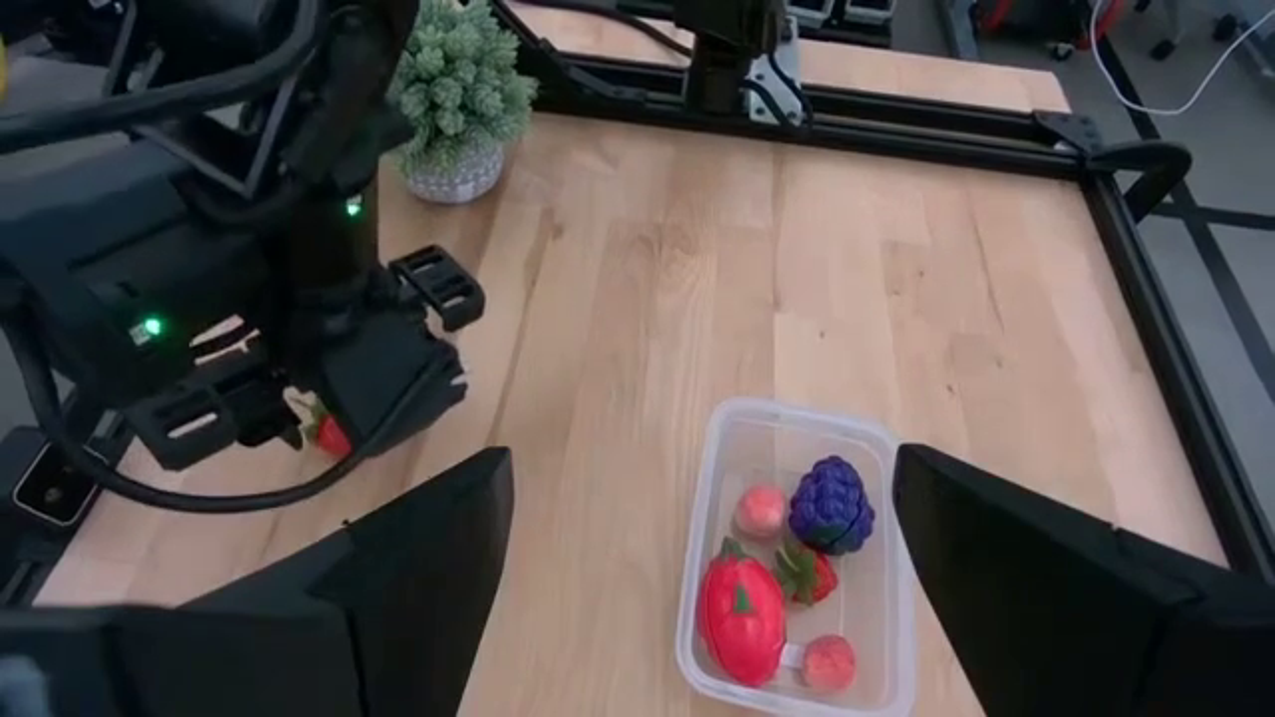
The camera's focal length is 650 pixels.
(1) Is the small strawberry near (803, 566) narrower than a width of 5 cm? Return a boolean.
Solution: true
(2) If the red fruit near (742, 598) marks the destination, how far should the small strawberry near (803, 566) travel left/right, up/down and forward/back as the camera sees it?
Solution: 3.9 cm to the left, then 0.8 cm down, then 2.8 cm back
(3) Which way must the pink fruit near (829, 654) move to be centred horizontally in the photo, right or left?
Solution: left
